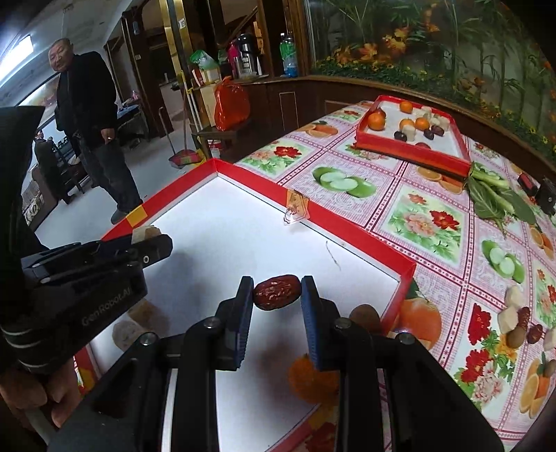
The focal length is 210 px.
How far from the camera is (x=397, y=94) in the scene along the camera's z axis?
2.620 ft

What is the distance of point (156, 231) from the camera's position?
15.5 centimetres

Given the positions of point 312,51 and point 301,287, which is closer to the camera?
point 301,287

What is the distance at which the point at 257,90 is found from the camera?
45.23 inches

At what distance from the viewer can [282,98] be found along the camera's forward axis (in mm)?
1174

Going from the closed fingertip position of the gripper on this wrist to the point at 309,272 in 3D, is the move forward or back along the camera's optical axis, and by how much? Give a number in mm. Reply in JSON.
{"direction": "forward", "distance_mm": 43}

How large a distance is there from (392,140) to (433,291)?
0.748 feet

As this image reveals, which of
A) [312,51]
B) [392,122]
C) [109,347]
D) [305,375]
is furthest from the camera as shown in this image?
[312,51]

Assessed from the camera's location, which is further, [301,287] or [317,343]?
[301,287]

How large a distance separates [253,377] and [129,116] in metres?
3.761

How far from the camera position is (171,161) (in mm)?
1958

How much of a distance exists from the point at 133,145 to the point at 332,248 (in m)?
4.042

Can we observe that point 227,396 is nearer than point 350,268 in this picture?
Yes

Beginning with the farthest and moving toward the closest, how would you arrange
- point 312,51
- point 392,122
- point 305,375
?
point 312,51
point 392,122
point 305,375

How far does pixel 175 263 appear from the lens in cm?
18.8

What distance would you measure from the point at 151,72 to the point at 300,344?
3.803 metres

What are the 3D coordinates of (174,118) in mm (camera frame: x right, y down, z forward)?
(-1981, -2180, 3448)

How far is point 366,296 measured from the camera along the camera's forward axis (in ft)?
0.498

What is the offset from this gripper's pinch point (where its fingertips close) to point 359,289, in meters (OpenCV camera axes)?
(0.065, 0.011, 0.027)

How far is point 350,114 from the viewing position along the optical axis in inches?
16.14

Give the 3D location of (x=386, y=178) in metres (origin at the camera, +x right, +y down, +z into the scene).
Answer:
(0.149, -0.068, 0.254)

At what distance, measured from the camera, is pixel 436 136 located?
315 mm

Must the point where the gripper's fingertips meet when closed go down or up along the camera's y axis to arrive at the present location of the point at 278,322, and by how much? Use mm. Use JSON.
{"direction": "down", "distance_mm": 31}

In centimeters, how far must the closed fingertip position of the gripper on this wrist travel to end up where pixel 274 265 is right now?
5.0

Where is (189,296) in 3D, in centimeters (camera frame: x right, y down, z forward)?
(-7.2, 5.6, 16.3)

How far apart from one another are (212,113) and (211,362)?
4.721 feet

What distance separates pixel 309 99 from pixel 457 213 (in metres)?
1.237
